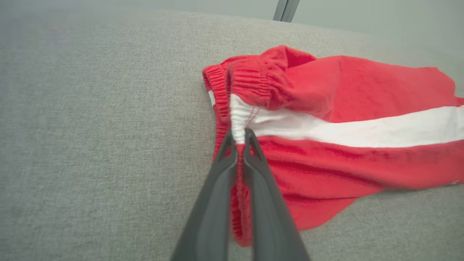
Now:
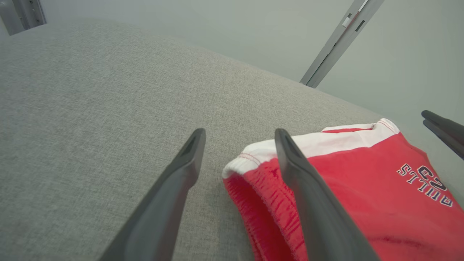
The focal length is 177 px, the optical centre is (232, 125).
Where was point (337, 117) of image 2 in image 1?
[307, 43]
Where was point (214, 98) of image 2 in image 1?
[171, 54]
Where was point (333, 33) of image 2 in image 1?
out of view
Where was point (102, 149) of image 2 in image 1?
[68, 129]
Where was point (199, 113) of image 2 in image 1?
[157, 72]
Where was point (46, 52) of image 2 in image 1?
out of view
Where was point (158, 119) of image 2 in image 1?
[117, 88]
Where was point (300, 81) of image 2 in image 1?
[272, 21]
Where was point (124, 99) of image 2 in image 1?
[78, 79]
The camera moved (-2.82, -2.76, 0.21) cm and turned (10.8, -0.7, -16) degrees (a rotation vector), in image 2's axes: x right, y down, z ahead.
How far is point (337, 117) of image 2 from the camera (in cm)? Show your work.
Match in image 1: (307, 43)
Lens distortion: small
Corrected for the turn = (307, 43) rotated by (-10.8, 0.7, 16) degrees = (320, 102)
Disparity in x = 320 - 337 = -17 px
Pixels from centre = 320 - 232 = 88 px
Depth = (focal length * move right - pixels from centre * move ahead) / disparity = (177 * (-2.82) - 88 * 0.21) / (-17) = (-499.14 - 18.48) / (-17) = -517.62 / (-17) = 30.4 cm
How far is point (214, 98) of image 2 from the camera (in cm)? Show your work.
Match in image 1: (171, 54)
Lens distortion: small
Corrected for the turn = (171, 54) rotated by (-10.8, 0.7, 16) degrees = (193, 78)
Disparity in x = 193 - 214 = -21 px
Pixels from centre = 193 - 232 = -39 px
Depth = (focal length * move right - pixels from centre * move ahead) / disparity = (177 * (-2.82) - (-39) * 0.21) / (-21) = (-499.14 - (-8.19)) / (-21) = -490.95 / (-21) = 23.4 cm
